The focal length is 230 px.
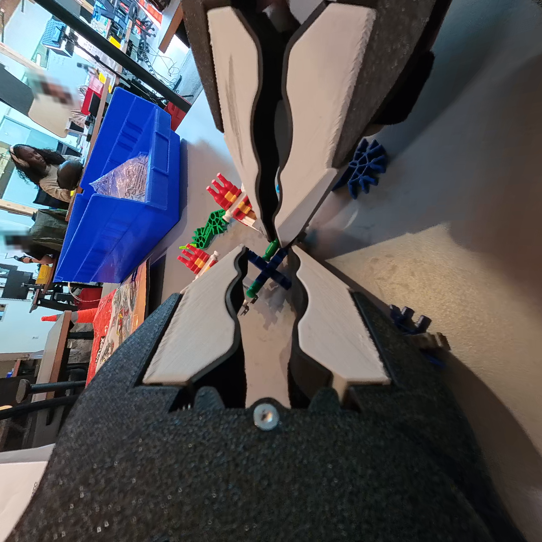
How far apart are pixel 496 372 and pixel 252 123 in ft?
0.462

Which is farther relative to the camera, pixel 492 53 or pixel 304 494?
pixel 492 53

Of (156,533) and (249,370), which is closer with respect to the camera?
(156,533)

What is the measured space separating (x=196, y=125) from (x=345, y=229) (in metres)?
0.352

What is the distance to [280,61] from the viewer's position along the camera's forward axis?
0.089m

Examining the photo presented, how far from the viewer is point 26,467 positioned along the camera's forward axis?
14.0 cm

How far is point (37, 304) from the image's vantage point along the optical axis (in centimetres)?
431.0

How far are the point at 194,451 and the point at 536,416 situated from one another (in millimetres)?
114

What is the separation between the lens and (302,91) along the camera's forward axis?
0.078 metres

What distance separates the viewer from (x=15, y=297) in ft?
13.763

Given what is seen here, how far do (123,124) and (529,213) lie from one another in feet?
1.660

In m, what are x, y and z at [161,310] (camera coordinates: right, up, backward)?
(-0.041, -0.015, -0.086)

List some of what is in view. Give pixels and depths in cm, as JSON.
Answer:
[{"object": "blue bin", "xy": [117, 234], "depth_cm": 32.9}, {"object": "green rod", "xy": [253, 289], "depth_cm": 15.0}, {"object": "blue connector", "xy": [271, 268], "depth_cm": 14.6}]

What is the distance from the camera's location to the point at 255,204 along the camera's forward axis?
0.407 ft

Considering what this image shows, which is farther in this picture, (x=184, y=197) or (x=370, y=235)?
(x=184, y=197)

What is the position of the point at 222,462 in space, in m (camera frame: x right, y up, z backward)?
(-0.010, -0.037, -0.044)

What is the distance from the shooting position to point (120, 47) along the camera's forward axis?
8.167ft

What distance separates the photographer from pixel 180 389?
6.1 centimetres
